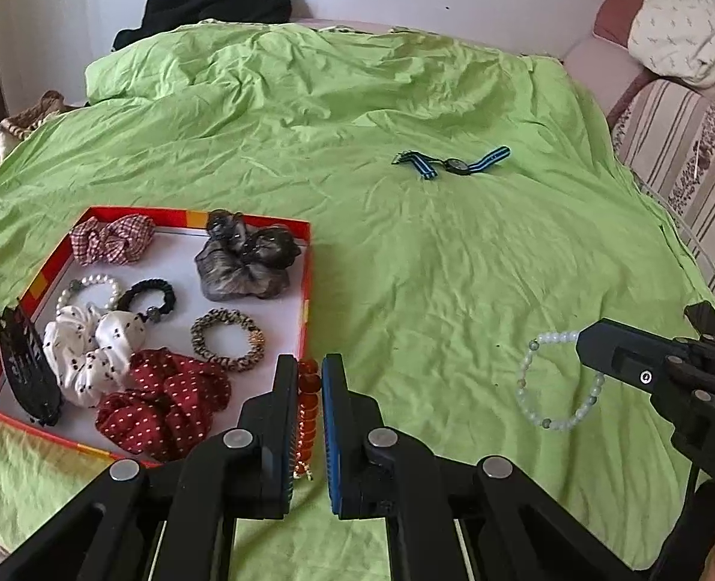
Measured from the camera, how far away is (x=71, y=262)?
301mm

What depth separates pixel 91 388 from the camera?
20.0cm

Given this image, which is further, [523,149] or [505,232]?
[523,149]

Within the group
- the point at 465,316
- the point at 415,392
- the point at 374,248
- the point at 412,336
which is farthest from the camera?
the point at 374,248

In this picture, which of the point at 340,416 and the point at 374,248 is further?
the point at 374,248

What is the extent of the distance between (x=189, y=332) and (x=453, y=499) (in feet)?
0.873

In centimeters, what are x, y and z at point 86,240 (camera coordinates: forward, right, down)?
(29.1, -26.6, -4.7)

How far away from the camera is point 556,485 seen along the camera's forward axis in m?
0.234

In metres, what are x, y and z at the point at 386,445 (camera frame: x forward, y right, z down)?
(0.080, 0.007, 0.036)

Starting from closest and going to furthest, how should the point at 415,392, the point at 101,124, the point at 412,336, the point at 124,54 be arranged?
1. the point at 415,392
2. the point at 412,336
3. the point at 101,124
4. the point at 124,54

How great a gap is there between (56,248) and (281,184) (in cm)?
29.4

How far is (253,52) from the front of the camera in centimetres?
56.0

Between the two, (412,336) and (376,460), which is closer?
(376,460)

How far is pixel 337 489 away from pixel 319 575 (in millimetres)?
178

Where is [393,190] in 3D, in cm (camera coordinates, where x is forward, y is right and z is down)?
(49.8, 5.2, -13.7)

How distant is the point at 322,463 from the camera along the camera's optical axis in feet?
0.757

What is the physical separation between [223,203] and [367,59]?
40.1cm

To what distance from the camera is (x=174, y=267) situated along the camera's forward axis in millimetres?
330

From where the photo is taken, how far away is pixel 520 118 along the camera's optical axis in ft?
2.065

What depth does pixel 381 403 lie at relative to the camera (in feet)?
0.903

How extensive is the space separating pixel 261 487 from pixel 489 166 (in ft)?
2.118

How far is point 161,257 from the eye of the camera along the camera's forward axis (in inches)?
13.27

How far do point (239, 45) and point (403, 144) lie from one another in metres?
0.372
